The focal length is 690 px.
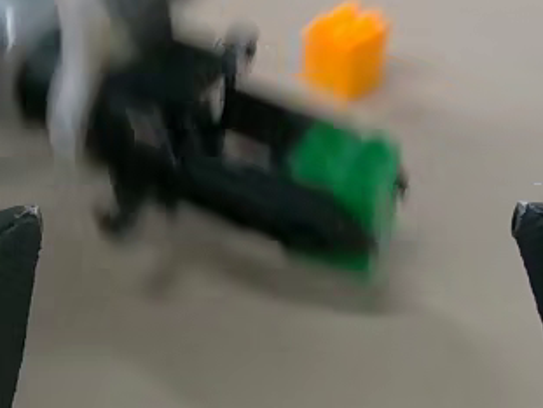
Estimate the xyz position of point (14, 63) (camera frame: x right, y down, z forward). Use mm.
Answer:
(-99, -54, 256)

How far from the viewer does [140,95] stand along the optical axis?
0.822 ft

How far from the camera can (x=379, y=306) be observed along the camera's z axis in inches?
10.25

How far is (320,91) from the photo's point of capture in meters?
0.377

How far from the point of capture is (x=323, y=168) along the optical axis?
0.853 feet

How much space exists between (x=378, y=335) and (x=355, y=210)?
0.147 ft

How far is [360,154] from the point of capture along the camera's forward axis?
0.267m

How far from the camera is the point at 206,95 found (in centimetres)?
26.2

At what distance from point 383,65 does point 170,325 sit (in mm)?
199

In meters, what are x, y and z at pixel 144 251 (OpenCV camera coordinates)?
(-0.052, 0.019, 0.278)

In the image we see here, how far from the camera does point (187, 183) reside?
25.2 centimetres

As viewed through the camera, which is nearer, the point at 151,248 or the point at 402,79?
the point at 151,248

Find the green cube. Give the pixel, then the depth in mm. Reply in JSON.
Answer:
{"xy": [344, 183], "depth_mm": 255}

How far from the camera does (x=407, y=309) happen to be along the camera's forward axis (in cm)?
25.9

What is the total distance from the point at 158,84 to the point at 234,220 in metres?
0.059

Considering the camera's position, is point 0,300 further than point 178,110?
No

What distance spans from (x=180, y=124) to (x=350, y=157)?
6.6 cm
